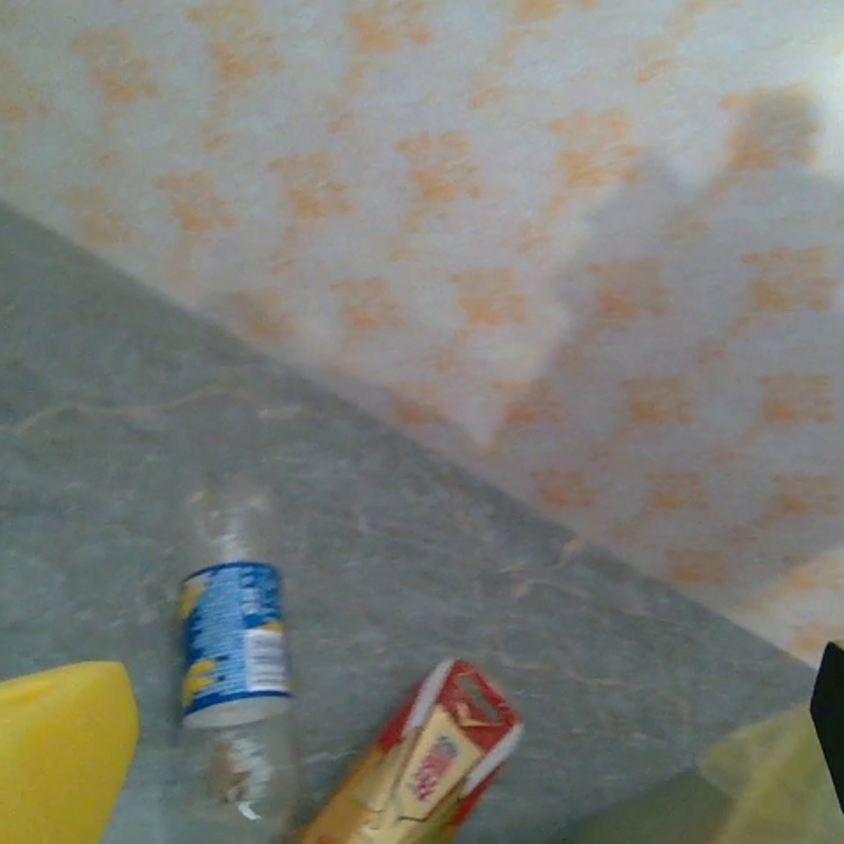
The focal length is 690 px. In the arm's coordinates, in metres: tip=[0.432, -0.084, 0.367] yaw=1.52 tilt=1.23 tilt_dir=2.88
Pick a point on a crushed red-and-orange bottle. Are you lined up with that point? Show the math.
Crushed red-and-orange bottle: at (431, 753)
Going straight down, the gripper lands: below the image
Gap right in the image ≈ 0.132 m
Gap up in the image ≈ 0.078 m
Image right, in the arm's axes = (cos(yaw), sin(yaw)) = (cos(1.52), sin(1.52)) = (0.051, 0.999)
Image up, in the arm's axes = (-sin(yaw), cos(yaw)) = (-0.999, 0.051)
Move = gap right * image right + gap up * image up = 0.132 * (0.051, 0.999) + 0.078 * (-0.999, 0.051) = (-0.071, 0.136) m
New position = tip + move = (0.432, -0.084) + (-0.071, 0.136) = (0.361, 0.052) m
Length of the move = sqrt((-0.071)^2 + 0.136^2) = 0.153 m
Lined up (within 0.02 m)? 0.153 >= 0.02, so no
